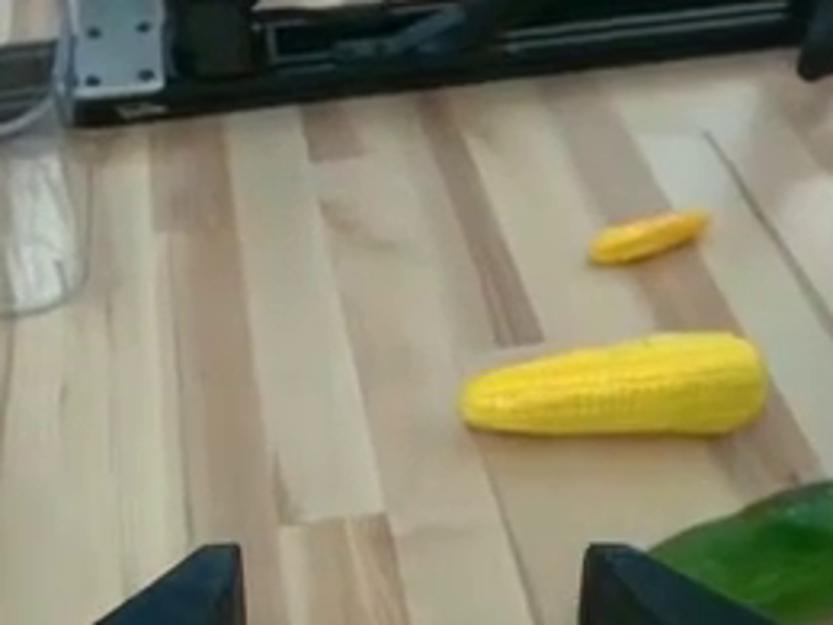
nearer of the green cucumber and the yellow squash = green cucumber
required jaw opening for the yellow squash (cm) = 3.6
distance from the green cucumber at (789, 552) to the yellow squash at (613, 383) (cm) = 9.6
